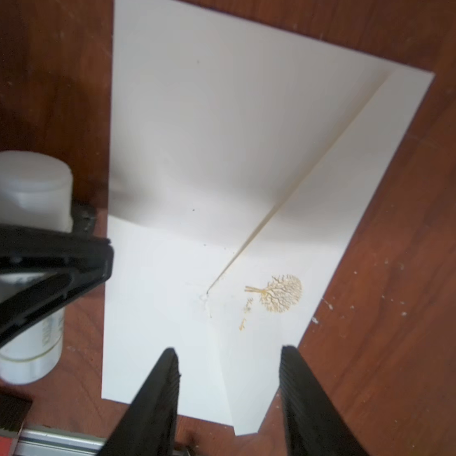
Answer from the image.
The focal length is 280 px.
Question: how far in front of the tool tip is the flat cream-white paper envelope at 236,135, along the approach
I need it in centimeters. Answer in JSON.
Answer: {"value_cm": 4.7}

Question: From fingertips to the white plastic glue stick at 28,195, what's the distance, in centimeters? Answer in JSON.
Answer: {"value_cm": 8.0}

